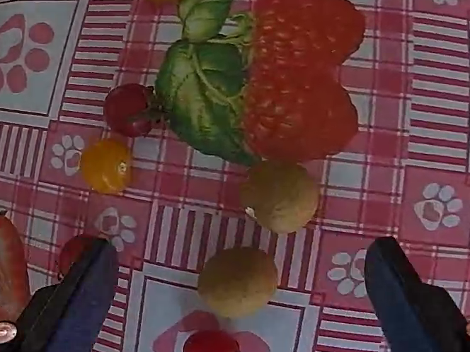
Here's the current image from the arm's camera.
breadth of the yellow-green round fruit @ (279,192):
2.6 centimetres.
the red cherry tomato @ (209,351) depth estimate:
14.3 centimetres.
